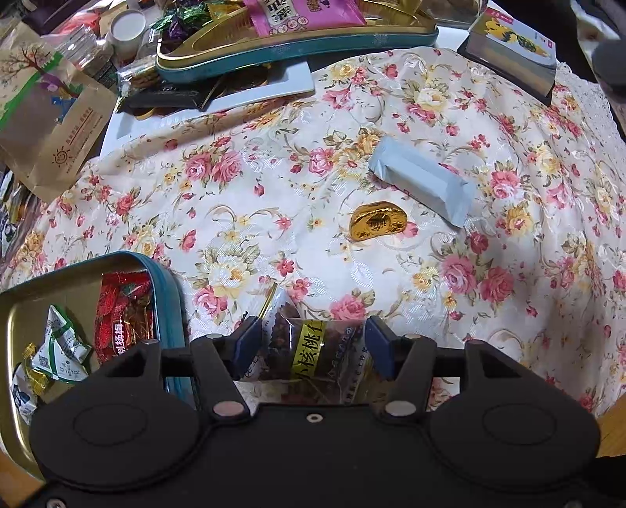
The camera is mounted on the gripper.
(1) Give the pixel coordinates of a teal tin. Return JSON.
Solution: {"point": [168, 289]}
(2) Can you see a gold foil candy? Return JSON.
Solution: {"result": true}
